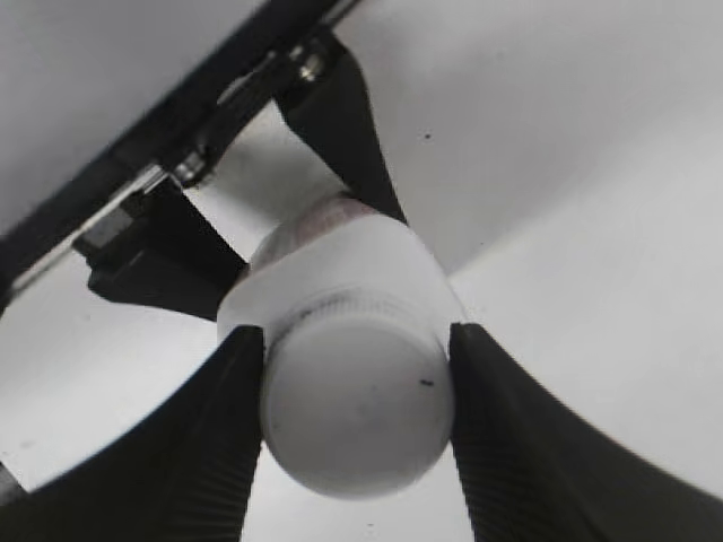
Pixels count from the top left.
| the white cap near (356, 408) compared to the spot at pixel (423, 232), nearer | white cap near (356, 408) |
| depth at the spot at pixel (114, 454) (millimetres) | 73 |
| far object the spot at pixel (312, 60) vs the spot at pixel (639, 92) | spot at pixel (639, 92) |
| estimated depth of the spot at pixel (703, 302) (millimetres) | 244 |
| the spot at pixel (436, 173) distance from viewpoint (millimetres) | 223 |
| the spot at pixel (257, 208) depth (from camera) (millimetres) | 223 |
